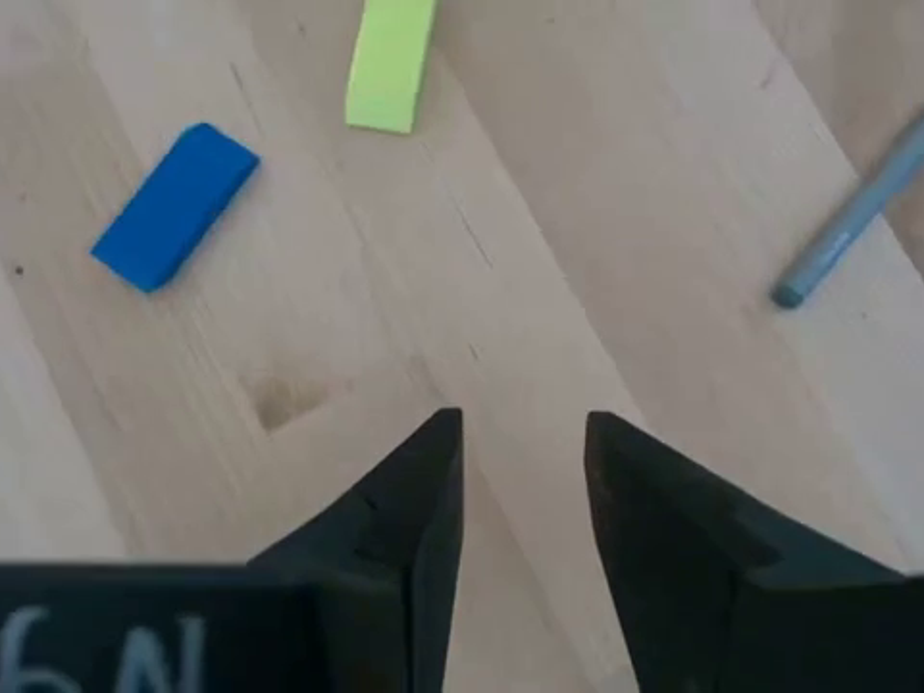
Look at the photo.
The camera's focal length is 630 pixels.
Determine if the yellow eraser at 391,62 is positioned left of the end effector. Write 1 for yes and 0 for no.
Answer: 1
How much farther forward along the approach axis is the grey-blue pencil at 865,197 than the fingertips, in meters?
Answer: Still 0.088 m.
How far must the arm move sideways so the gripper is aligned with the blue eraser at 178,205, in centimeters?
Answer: It's 9.0 cm left.
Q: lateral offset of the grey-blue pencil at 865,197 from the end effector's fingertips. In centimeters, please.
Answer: Maybe 10.7 cm right.
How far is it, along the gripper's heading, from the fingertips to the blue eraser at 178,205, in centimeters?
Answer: It's 8.2 cm.
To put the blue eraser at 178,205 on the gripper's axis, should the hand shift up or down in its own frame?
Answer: Move up.
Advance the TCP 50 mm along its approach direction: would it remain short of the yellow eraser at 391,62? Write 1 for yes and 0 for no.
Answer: 1
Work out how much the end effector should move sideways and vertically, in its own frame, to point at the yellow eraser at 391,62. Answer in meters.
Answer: It's 0.031 m left and 0.068 m up.
